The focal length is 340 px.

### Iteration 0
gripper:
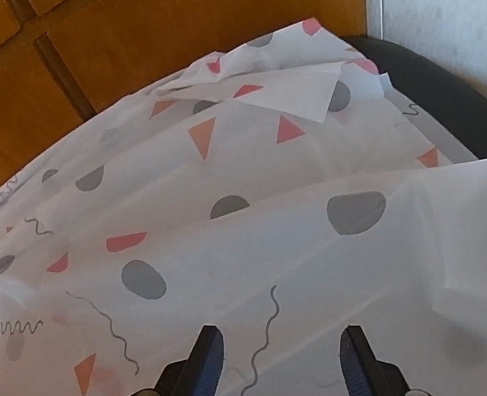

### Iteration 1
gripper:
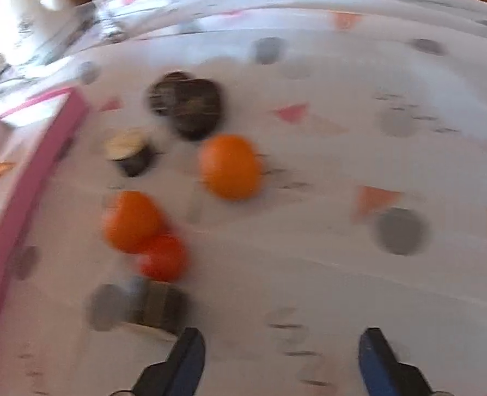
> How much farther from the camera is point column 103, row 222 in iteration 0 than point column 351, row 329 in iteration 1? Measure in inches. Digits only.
5
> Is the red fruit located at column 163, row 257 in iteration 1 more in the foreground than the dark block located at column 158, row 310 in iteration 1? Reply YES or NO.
NO
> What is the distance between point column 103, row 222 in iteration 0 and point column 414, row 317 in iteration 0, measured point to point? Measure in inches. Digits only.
10
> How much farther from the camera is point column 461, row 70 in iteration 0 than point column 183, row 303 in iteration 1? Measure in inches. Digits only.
5
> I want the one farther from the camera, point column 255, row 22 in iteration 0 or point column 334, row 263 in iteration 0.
point column 255, row 22 in iteration 0
